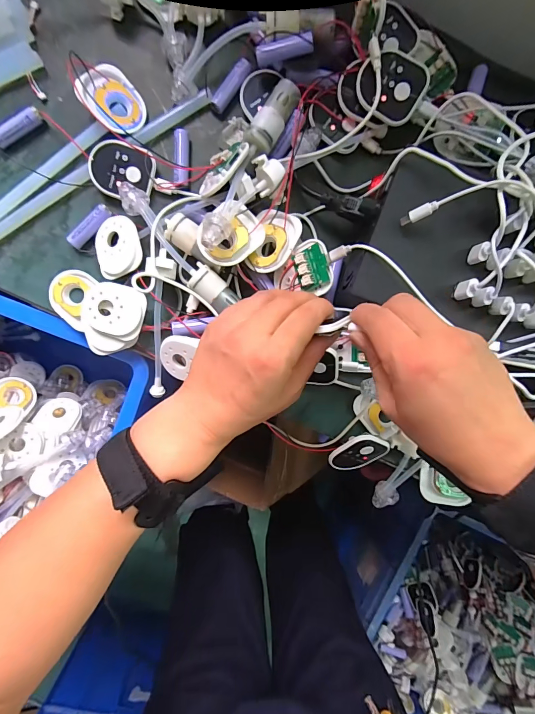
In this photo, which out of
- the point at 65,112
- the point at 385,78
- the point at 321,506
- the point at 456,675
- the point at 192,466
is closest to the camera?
the point at 192,466

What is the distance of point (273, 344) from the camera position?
8.28 inches

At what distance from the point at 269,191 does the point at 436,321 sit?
0.198 metres

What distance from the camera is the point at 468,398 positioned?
0.594 ft

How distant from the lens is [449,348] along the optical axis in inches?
7.12

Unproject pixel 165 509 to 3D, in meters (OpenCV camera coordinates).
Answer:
(-0.066, 0.098, 0.228)

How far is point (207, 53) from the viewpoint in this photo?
1.077ft

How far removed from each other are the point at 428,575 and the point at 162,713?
0.549 meters

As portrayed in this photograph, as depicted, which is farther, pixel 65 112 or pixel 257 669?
pixel 257 669

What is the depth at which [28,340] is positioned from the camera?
1.782 ft

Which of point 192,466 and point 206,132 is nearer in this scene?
point 192,466

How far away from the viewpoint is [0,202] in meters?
0.338

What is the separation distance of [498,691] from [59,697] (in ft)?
3.156

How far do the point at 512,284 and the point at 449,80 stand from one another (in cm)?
21.1

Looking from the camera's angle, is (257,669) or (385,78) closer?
(385,78)

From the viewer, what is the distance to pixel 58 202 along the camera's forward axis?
34.6 cm

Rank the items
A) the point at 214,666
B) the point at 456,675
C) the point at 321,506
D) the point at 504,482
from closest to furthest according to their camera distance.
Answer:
the point at 504,482 < the point at 214,666 < the point at 456,675 < the point at 321,506

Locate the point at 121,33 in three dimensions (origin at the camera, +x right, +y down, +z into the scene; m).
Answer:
(-0.140, -0.310, 0.341)

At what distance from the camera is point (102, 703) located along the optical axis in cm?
85.3

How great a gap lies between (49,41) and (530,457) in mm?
505

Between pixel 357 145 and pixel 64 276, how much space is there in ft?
1.013

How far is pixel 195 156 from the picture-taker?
0.348 m

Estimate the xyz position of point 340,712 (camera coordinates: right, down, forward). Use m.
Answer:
(0.085, 0.413, 0.414)
